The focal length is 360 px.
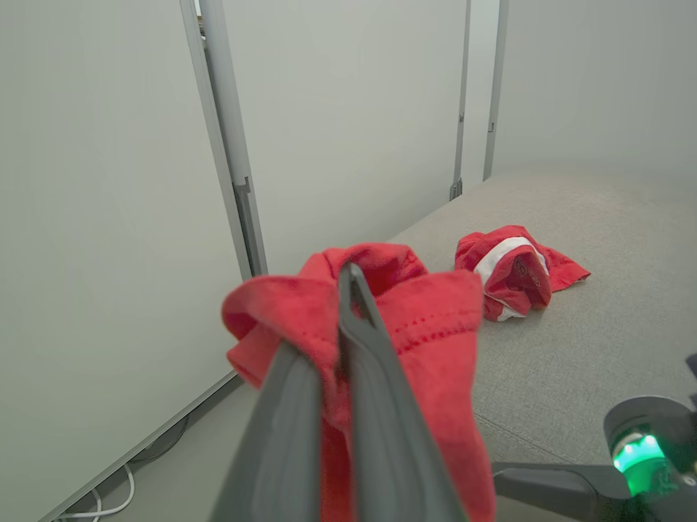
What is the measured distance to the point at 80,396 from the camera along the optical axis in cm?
57.2

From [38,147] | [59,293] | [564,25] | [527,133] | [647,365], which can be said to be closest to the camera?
[647,365]

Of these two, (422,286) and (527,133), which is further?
(527,133)

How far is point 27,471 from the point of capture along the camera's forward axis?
1.738 feet

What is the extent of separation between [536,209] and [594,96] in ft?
2.123

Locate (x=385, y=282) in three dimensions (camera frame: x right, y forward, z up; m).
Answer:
(0.012, 0.113, -0.007)

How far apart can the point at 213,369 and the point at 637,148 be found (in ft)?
4.535

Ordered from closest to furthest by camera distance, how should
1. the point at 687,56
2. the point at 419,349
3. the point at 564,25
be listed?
the point at 419,349
the point at 687,56
the point at 564,25

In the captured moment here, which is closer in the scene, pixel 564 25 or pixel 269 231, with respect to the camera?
pixel 269 231

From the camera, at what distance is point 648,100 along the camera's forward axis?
1.020 metres

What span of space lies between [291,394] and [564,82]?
4.749 feet

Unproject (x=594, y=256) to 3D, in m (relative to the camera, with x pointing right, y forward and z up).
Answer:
(0.415, 0.597, 0.008)

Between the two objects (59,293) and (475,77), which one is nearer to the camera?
(59,293)

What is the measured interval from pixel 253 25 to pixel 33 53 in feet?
1.196

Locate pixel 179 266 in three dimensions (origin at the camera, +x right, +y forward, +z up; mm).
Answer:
(-316, 660, -10)

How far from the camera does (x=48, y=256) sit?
49.0cm

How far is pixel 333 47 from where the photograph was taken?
81.4 centimetres

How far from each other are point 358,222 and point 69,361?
2.523ft

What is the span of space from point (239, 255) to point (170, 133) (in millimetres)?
280

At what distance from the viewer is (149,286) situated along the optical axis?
623 mm

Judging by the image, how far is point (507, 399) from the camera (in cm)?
39.2

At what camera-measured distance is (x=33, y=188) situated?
1.497ft

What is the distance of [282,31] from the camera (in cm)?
69.6
